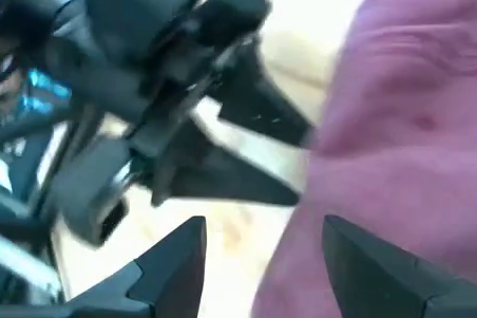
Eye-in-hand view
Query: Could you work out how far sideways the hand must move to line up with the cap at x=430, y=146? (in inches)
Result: 3.1in right.
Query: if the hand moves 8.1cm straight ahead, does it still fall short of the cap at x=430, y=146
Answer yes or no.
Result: No.
